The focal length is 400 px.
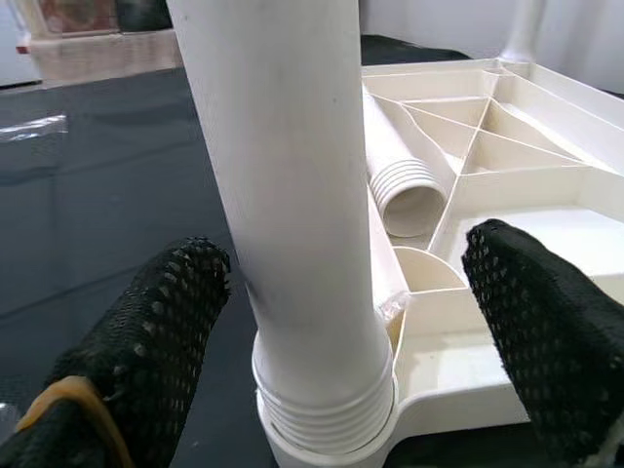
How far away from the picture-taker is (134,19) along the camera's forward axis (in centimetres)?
102.6

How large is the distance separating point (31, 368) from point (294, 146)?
0.199 meters

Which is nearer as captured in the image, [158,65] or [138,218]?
[138,218]

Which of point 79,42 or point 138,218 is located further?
point 79,42

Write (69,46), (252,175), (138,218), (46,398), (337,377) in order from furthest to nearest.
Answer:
(69,46)
(138,218)
(337,377)
(252,175)
(46,398)

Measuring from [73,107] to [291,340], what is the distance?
534mm

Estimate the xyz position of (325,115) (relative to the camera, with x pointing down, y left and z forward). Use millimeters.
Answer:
(-21, -2, 74)

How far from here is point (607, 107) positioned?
1.303 feet

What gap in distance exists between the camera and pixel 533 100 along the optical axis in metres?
0.439

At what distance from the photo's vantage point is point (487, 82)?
479 mm

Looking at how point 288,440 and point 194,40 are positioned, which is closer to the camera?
point 194,40

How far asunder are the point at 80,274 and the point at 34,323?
3.9cm

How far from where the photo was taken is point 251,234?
0.284ft

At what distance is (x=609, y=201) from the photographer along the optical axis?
0.285 m

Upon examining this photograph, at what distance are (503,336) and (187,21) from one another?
0.086m

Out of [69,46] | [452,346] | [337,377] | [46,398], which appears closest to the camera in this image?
[46,398]

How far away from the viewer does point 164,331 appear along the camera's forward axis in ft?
0.219

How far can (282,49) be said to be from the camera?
66 millimetres

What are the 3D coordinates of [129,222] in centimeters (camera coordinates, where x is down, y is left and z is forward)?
(-0.5, 13.6, 29.1)

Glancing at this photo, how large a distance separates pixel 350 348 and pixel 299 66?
0.240ft

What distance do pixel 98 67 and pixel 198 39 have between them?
3.876ft

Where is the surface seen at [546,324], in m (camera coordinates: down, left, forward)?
(0.016, -0.040, 0.068)

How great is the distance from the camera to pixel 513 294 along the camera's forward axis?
7.9 centimetres
